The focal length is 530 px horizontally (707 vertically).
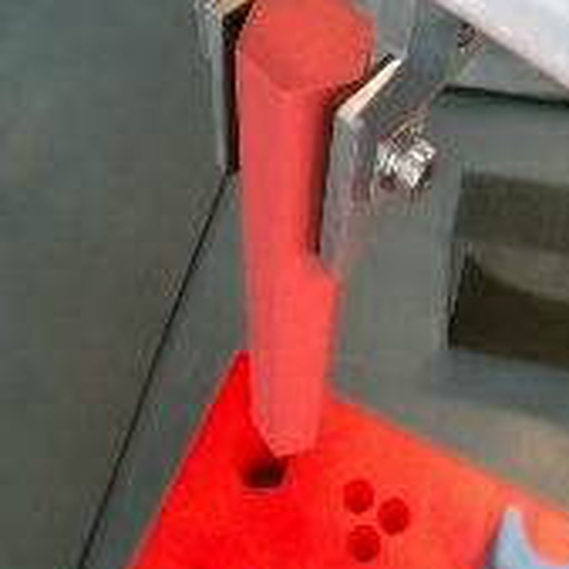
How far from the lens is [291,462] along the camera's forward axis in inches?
11.84

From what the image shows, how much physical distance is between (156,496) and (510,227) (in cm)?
30.7

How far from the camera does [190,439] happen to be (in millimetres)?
367

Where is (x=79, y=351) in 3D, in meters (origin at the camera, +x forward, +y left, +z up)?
(0.352, 0.140, -0.034)

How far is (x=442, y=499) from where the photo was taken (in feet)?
0.939

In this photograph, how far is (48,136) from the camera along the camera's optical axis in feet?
1.209

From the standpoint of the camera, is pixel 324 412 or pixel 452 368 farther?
pixel 452 368

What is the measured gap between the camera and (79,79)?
1.298ft

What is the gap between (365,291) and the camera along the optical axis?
42.1cm

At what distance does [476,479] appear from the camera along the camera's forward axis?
29.1 cm

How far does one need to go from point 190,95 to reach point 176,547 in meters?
0.304

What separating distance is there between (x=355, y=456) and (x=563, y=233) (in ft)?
0.762

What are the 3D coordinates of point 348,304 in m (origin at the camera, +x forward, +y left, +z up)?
(0.415, -0.049, -0.012)

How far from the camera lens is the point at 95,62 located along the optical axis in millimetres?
410

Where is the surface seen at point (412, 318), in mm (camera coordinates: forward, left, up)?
(405, -97, -19)

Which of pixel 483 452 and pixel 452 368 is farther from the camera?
pixel 452 368

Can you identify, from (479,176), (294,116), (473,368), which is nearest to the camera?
(294,116)

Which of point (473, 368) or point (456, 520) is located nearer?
point (456, 520)

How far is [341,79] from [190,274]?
1.104 feet

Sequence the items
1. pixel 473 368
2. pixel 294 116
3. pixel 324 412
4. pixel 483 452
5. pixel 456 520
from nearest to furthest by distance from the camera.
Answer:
pixel 294 116
pixel 456 520
pixel 324 412
pixel 483 452
pixel 473 368

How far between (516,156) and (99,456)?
398mm

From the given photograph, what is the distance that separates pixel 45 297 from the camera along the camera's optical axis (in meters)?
0.342

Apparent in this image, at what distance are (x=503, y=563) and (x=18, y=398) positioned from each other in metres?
0.276
